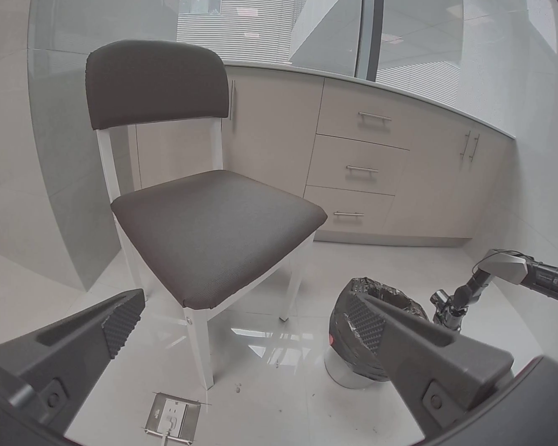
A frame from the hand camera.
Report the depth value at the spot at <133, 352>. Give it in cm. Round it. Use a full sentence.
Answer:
Measured from the camera, the spot at <133, 352> is 51cm away.
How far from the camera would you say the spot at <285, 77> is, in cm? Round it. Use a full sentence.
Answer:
The camera sees the spot at <285, 77> at a depth of 68cm.
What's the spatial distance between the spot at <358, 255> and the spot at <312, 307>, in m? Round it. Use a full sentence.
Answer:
The spot at <312, 307> lies at a distance from the spot at <358, 255> of about 0.45m.
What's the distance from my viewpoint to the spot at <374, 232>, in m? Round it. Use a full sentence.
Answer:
The spot at <374, 232> appears at a camera distance of 1.10m.
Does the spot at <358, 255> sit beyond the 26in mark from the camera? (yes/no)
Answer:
yes
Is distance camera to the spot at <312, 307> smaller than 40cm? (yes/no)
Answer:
no
